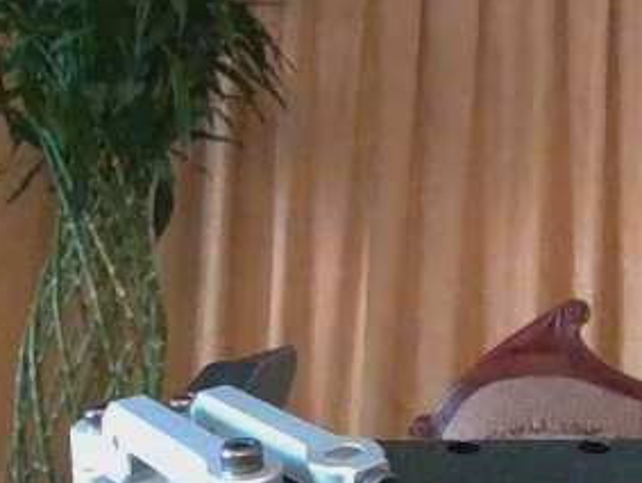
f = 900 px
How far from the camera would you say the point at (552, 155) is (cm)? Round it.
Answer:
about 242 cm
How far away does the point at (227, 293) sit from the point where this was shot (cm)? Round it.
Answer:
about 269 cm
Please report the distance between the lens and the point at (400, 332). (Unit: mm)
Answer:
about 2557 mm
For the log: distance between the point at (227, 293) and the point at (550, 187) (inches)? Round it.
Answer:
about 39 in
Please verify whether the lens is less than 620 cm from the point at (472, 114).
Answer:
yes
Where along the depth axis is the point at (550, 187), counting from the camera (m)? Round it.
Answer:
about 2.42 m
